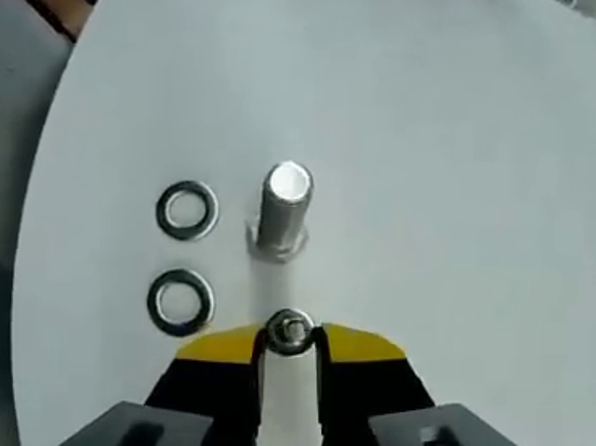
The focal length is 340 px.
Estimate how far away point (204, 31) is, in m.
0.265
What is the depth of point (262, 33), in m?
0.268
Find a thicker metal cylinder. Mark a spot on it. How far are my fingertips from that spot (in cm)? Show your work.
Where the fingertips would meet: pixel (305, 316), depth ~ 12.8 cm
Thicker metal cylinder: pixel (289, 183), depth ~ 12.6 cm
Forward = object depth - fingertip depth = 12.6 - 12.8 = -0.2 cm
Right of the fingertips ~ -0.7 cm
Down from the fingertips ~ -5.3 cm
Total distance = sqrt(forward**2 + right**2 + down**2) = sqrt((-0.2)**2 + (-0.7)**2 + (-5.3)**2) = 5.3 cm
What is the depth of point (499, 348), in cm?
15.8
